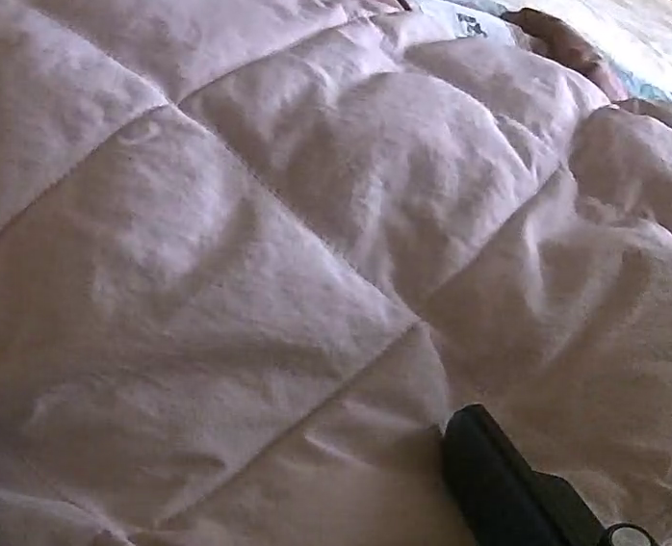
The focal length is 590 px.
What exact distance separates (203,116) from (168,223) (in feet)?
0.101

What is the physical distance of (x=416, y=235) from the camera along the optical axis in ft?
0.418

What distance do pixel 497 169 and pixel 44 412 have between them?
11.7cm

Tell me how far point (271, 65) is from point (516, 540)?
0.116 meters

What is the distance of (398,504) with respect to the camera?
0.328 feet

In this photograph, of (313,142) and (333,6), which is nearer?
(313,142)

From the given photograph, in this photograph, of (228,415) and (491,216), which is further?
(491,216)

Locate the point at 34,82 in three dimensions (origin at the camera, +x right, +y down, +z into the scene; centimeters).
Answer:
(-6.6, -4.4, 11.6)

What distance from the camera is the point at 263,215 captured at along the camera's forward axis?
119 millimetres

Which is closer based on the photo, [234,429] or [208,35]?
[234,429]

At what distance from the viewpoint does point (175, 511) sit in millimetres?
87

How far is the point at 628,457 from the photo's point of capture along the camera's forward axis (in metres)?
0.111

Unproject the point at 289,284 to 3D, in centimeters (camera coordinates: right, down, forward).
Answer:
(-0.9, 0.2, 11.2)

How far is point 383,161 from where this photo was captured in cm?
13.2

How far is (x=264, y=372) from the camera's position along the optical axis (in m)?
0.103

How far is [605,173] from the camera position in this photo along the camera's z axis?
0.166 m

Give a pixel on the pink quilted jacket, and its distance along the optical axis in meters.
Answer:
(246, 238), 0.115 meters

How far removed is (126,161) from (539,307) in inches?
3.69
